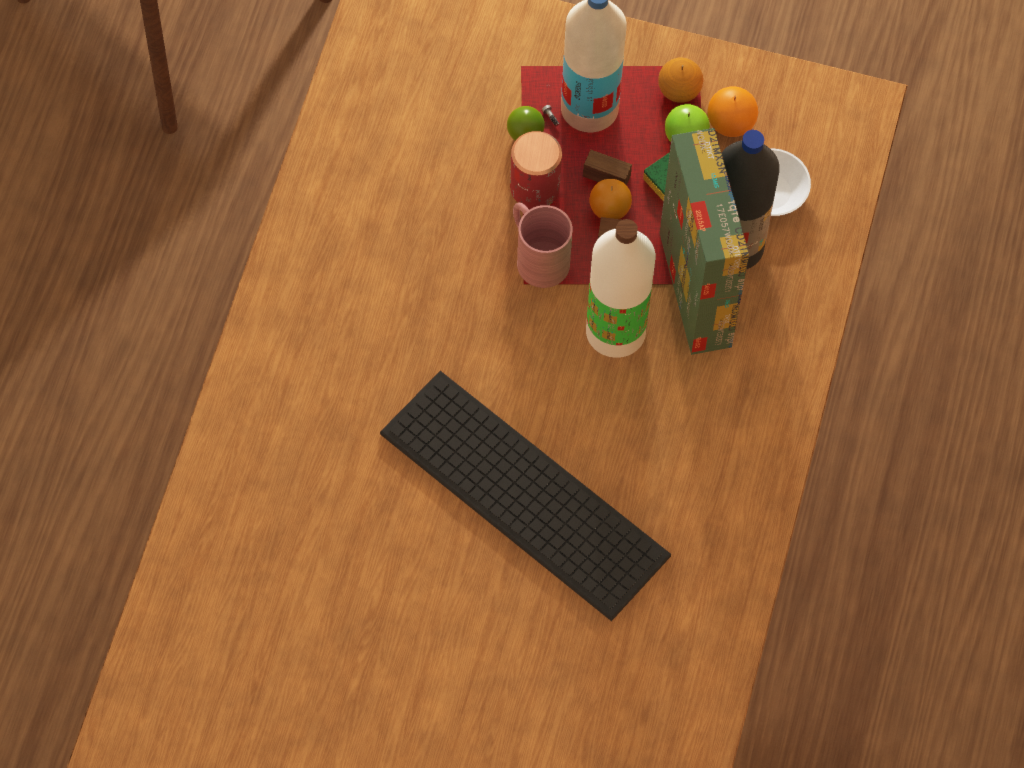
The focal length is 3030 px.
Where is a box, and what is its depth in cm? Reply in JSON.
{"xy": [703, 241], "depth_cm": 416.3}
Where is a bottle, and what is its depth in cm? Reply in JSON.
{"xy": [620, 290], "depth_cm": 421.8}
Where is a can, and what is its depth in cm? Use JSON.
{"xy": [535, 169], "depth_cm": 441.3}
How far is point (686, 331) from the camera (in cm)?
441.3
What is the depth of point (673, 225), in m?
4.359
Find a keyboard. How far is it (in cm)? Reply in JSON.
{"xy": [526, 495], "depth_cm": 429.3}
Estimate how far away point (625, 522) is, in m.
4.281
